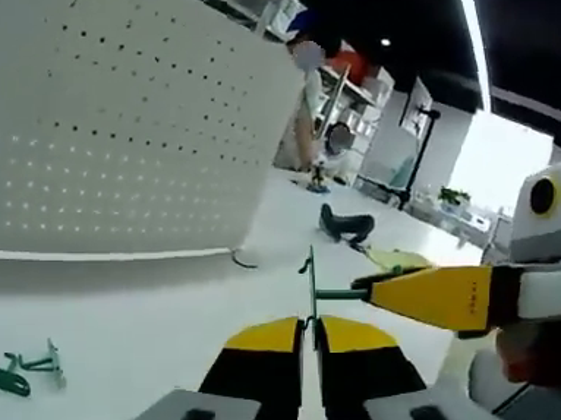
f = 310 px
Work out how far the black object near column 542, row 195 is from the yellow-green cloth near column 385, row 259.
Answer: 724 millimetres
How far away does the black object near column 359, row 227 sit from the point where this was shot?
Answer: 933 millimetres
